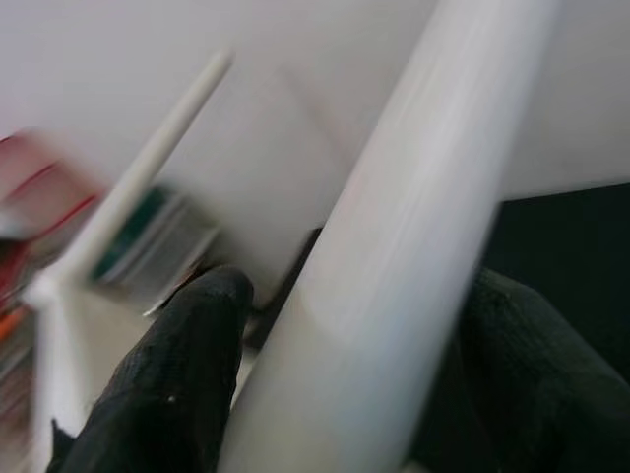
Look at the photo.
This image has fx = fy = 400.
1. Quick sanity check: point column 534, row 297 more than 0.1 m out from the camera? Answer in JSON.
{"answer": false}
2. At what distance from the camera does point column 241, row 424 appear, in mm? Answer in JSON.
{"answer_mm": 77}
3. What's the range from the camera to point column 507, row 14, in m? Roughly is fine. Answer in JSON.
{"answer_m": 0.10}
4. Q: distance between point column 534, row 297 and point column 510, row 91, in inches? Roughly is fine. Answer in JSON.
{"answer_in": 2}
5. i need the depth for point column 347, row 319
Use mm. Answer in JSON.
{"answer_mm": 77}
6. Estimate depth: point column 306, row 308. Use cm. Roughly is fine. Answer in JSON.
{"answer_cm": 8}
